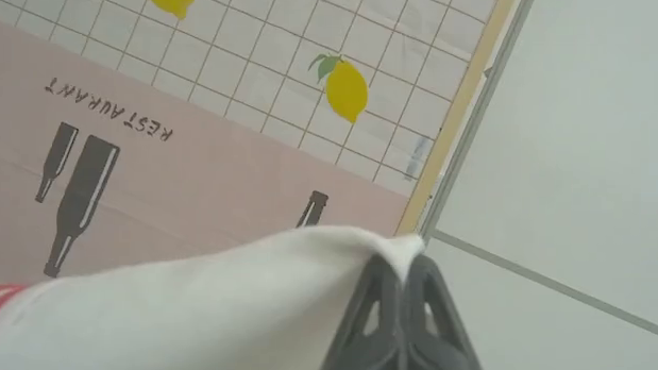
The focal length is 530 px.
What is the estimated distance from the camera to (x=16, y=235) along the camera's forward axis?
67.4 cm

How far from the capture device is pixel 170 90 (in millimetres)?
680

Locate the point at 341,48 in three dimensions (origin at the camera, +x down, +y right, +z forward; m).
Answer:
(-0.152, 0.017, 0.599)

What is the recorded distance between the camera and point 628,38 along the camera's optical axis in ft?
2.494

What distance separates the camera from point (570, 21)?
77.4 cm

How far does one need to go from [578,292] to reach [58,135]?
73.7 cm

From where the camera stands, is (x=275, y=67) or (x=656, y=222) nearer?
(x=275, y=67)

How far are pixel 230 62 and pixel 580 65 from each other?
1.669 feet

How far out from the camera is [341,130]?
0.597m

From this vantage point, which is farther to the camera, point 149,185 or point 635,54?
point 635,54

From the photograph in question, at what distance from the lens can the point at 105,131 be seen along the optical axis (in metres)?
0.676

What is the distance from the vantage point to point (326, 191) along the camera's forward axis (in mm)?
635

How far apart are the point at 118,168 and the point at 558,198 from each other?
0.605 metres

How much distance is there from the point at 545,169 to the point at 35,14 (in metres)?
0.716

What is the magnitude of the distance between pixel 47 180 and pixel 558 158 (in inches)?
27.24

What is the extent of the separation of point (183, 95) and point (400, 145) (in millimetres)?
285

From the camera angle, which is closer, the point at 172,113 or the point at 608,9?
the point at 172,113

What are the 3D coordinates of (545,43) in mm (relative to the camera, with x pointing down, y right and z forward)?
(-215, 328, 775)

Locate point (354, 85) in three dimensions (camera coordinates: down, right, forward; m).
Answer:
(-0.110, 0.031, 0.595)

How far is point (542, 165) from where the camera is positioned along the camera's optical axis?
2.499 feet

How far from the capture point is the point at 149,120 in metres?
0.674
